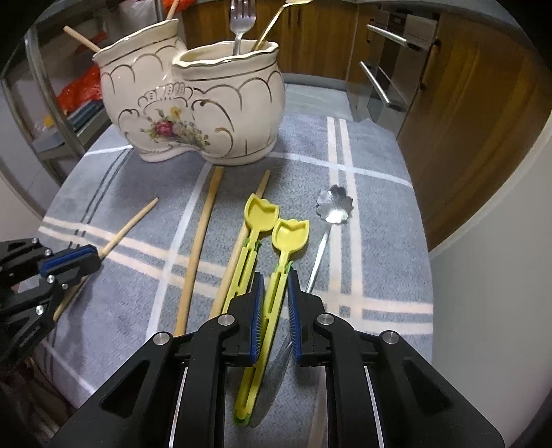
closer to camera: the point at [417, 308] or the point at [319, 70]? Tell me briefly. -> The point at [417, 308] sits closer.
closer to camera: the point at [227, 273] or the point at [300, 153]? Tell me briefly. -> The point at [227, 273] sits closer.
closer to camera: the point at [309, 257] or the point at [108, 198]? Tell me briefly. -> The point at [309, 257] sits closer.
